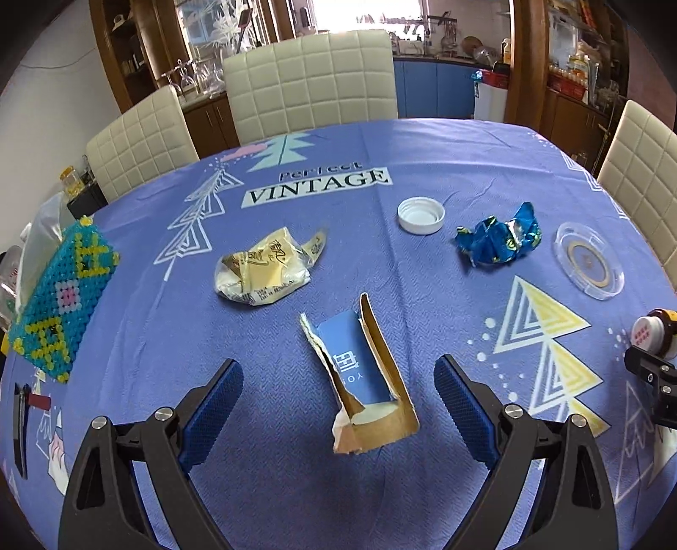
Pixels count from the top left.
wondering how long the crumpled yellow wrapper located at (x=265, y=268) is
A: 9.0 cm B: 19.6 cm
A
The crumpled blue foil wrapper located at (x=502, y=238) is how far from the white cap located at (x=421, y=215)?
A: 2.5 cm B: 7.3 cm C: 1.4 cm D: 4.2 cm
B
From this vantage point, how far off is the white cap?
A: 20.7 cm B: 39.3 cm
A
